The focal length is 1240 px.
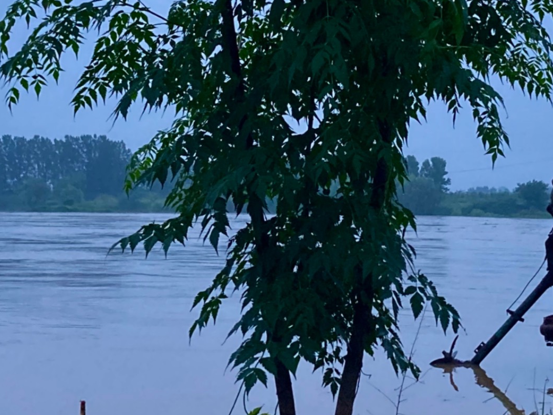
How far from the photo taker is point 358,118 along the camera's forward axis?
5340mm

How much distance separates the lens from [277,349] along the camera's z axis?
212 inches

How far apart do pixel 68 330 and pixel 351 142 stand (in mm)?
19161

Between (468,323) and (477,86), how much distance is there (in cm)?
2055

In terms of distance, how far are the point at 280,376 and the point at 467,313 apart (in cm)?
2157

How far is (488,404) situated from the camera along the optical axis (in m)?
15.2

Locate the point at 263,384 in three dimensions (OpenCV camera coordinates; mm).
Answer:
(-51, 747, 5345)

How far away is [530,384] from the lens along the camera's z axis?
1745 centimetres

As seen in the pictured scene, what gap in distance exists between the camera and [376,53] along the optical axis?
5286 millimetres

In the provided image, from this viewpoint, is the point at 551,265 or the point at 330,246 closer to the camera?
the point at 330,246

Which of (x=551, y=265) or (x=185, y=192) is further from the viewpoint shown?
(x=551, y=265)

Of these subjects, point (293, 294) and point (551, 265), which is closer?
point (293, 294)

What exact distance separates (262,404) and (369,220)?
32.7ft

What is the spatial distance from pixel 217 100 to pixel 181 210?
0.54 meters

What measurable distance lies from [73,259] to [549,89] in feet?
139

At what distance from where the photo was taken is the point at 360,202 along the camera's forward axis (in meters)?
5.46

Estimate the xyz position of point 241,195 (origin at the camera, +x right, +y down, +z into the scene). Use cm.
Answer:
(-15, -5, 539)

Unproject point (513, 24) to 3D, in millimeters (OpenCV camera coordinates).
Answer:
(1168, -896, 5991)

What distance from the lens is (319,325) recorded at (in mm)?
5579

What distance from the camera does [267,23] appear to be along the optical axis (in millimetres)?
5786

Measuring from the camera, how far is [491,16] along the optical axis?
5.97 meters
